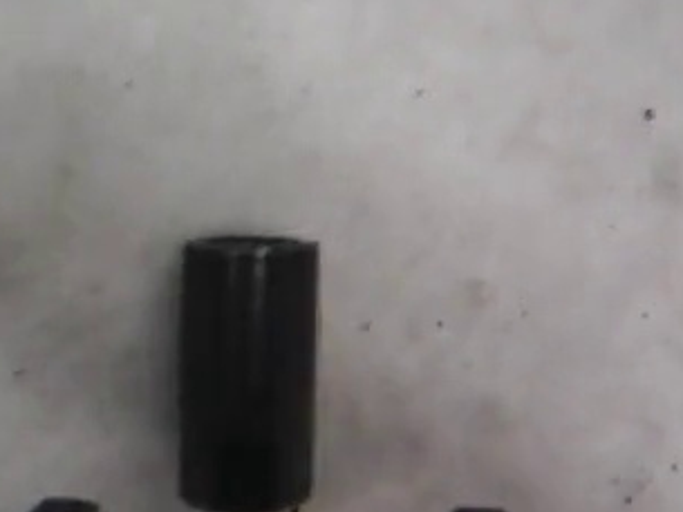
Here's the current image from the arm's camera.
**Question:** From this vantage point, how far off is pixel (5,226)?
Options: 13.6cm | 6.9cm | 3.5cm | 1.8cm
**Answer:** 13.6cm

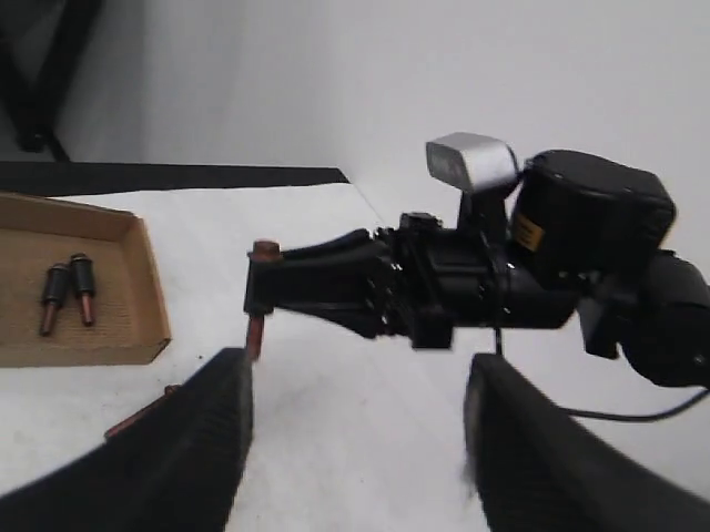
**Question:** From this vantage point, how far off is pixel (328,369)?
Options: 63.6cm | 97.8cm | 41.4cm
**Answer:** 63.6cm

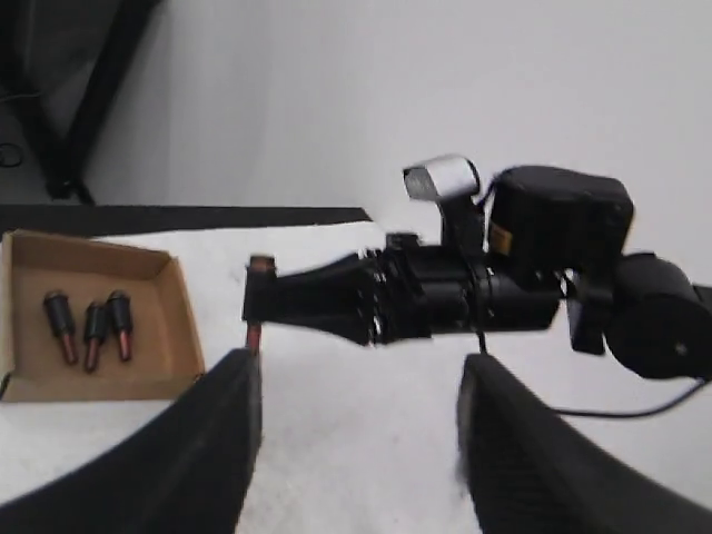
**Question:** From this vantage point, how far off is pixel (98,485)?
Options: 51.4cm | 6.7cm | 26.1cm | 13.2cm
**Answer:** 6.7cm

